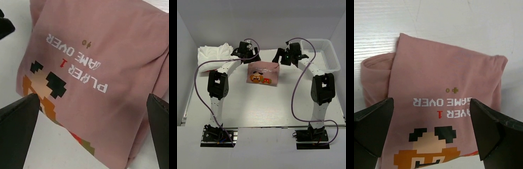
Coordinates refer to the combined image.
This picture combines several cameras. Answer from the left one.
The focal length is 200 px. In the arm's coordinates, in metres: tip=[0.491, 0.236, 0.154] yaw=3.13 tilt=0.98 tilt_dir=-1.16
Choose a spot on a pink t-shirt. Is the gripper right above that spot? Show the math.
Pink t-shirt: pixel (106, 47)
Where the gripper would land: (141, 87)
Gap right in the picture: about -0.048 m
Gap up in the picture: about 0.050 m
Picture right, in the arm's axes = (cos(yaw), sin(yaw)) = (cos(3.13), sin(3.13)) = (-1.000, 0.012)
Picture up, in the arm's axes = (-sin(yaw), cos(yaw)) = (-0.012, -1.000)
Move = gap right * picture right + gap up * picture up = -0.048 * (-1.000, 0.012) + 0.050 * (-0.012, -1.000) = (0.047, -0.051) m
Goal = tip + move = (0.491, 0.236) + (0.047, -0.051) = (0.538, 0.185) m
Length of the move = sqrt(0.047^2 + (-0.051)^2) = 0.069 m
Lined up (within 0.02 m)? 0.069 >= 0.02, so no
